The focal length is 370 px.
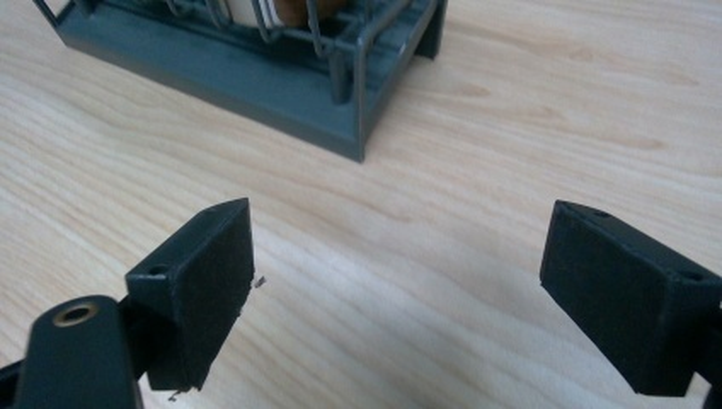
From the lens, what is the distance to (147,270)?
0.062 meters

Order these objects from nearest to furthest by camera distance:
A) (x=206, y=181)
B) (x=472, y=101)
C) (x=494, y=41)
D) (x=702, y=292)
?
(x=702, y=292)
(x=206, y=181)
(x=472, y=101)
(x=494, y=41)

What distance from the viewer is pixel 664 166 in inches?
6.53

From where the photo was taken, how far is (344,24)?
16.6 cm

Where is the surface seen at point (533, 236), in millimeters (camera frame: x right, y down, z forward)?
(70, 13, 148)

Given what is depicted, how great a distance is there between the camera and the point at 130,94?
0.700 feet

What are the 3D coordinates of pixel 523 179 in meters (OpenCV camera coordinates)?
(0.073, -0.011, 0.165)

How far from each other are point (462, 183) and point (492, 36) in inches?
4.77

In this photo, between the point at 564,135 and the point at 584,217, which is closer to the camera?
the point at 584,217

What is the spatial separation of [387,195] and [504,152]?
6.1 centimetres

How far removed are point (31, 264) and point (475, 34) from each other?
0.850 feet

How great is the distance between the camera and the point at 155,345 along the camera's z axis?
2.54 inches

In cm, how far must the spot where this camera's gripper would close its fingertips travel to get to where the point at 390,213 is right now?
4.5

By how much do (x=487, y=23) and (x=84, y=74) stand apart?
0.843ft

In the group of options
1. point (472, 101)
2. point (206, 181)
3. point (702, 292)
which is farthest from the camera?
point (472, 101)

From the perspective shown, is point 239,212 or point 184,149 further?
point 184,149

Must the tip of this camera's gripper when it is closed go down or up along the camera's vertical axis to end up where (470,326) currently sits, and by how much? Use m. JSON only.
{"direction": "down", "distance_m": 0.036}

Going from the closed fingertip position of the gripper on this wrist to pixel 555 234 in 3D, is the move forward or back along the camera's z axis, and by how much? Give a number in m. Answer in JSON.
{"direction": "back", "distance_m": 0.023}

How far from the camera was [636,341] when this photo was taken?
0.223 feet

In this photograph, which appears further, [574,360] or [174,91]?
[174,91]

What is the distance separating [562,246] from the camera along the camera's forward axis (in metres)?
0.088

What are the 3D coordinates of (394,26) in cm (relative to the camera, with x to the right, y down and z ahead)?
(1.7, -8.7, 18.1)

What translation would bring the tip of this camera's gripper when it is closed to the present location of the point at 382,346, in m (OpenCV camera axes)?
(-0.001, 0.042, 0.014)

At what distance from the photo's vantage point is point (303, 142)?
0.184 metres

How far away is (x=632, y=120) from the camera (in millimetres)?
183

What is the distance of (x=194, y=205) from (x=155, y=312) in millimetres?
110

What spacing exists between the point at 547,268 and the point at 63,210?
19.6 centimetres
